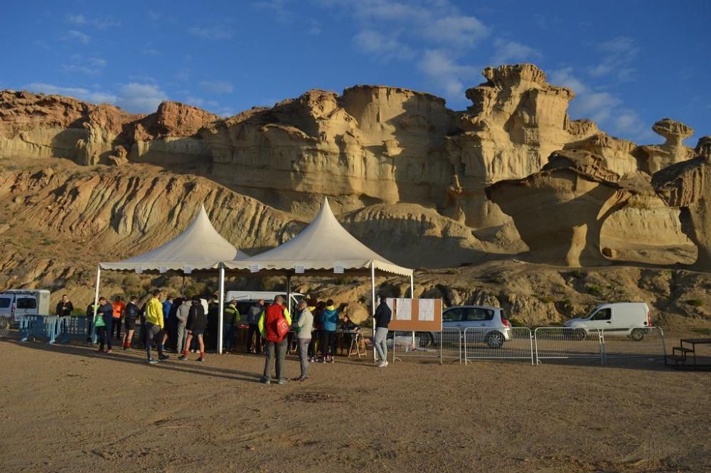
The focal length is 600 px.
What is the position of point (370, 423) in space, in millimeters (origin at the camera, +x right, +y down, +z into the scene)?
(184, 2362, 7605)

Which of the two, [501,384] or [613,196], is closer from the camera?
[501,384]

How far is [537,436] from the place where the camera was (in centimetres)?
698

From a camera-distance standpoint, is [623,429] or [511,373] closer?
[623,429]

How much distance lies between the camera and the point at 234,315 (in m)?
17.1

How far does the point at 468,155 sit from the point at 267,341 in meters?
53.0

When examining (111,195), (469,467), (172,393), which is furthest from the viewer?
(111,195)

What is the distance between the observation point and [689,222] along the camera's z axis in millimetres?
33688

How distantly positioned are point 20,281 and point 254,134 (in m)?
28.0

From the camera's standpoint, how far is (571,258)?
3684cm

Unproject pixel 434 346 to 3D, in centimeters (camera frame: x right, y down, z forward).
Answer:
(239, 332, 1816)

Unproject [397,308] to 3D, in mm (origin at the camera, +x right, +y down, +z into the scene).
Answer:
(1021, 1762, 14773)

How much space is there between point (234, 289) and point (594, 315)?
93.0ft

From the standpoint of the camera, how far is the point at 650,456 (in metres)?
6.12

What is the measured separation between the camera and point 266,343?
1103 cm

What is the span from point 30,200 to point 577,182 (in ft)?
168

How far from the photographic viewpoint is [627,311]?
21359 mm

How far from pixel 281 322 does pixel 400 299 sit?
4831 millimetres

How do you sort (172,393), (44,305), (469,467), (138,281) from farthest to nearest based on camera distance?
1. (138,281)
2. (44,305)
3. (172,393)
4. (469,467)

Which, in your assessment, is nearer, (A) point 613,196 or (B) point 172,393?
(B) point 172,393

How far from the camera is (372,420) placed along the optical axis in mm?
7816

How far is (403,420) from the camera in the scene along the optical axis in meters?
7.77

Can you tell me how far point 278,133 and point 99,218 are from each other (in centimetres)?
1948
